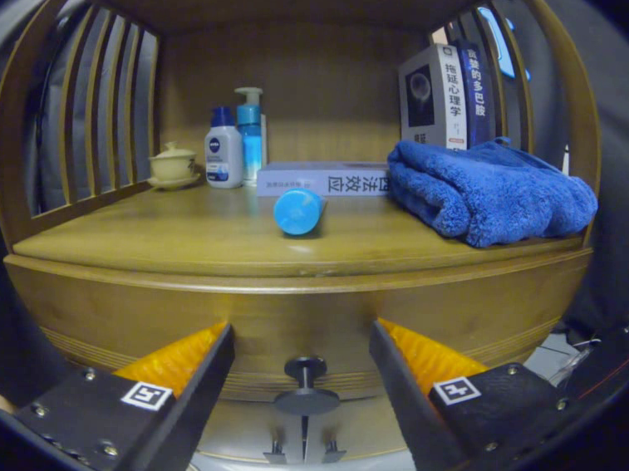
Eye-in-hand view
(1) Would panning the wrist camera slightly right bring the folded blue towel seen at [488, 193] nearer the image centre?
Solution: Yes
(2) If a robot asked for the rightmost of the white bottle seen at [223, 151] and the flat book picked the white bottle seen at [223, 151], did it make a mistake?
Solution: Yes
